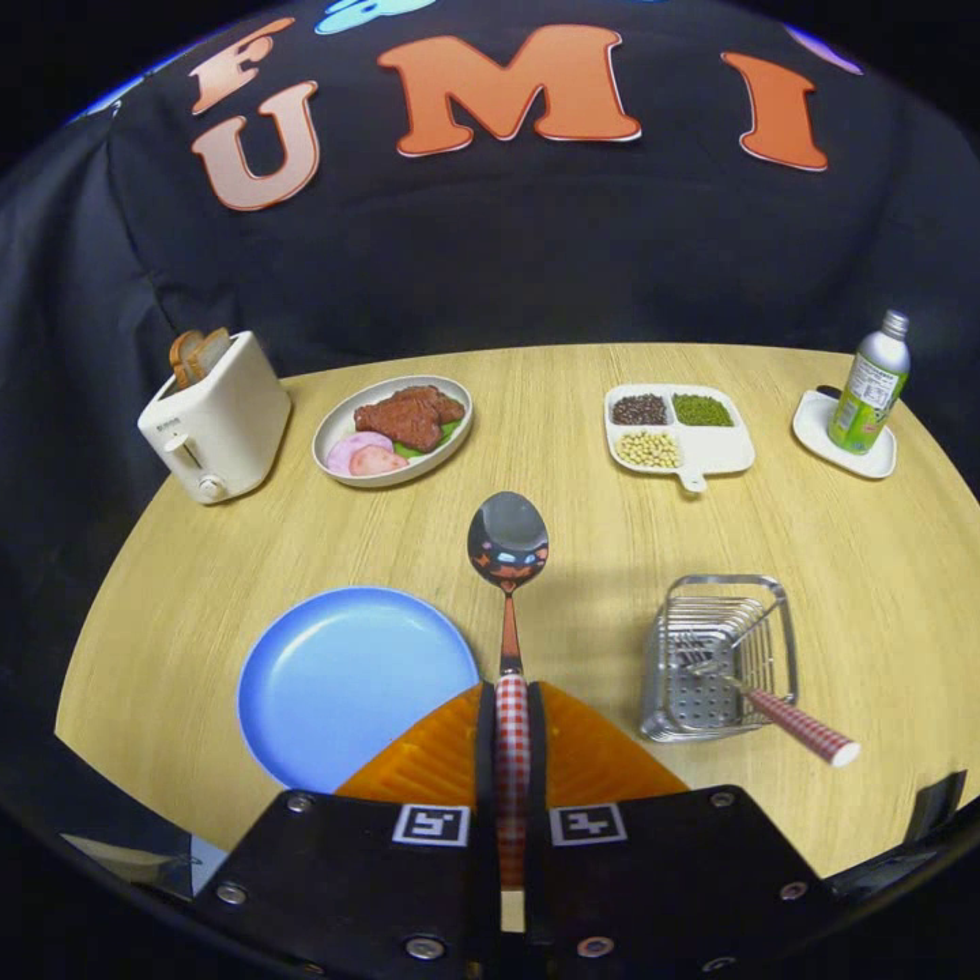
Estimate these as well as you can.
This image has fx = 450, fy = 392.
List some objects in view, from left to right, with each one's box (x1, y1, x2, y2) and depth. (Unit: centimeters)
- white toaster: [137, 332, 293, 505], 41.4 cm
- bread slice: [169, 331, 206, 391], 40.8 cm
- blue plate: [237, 587, 479, 794], 30.6 cm
- white divided tray: [603, 384, 755, 493], 41.0 cm
- metal wire basket: [640, 574, 796, 742], 28.3 cm
- white divided tray: [792, 391, 897, 479], 43.3 cm
- green bottle: [828, 310, 911, 455], 29.2 cm

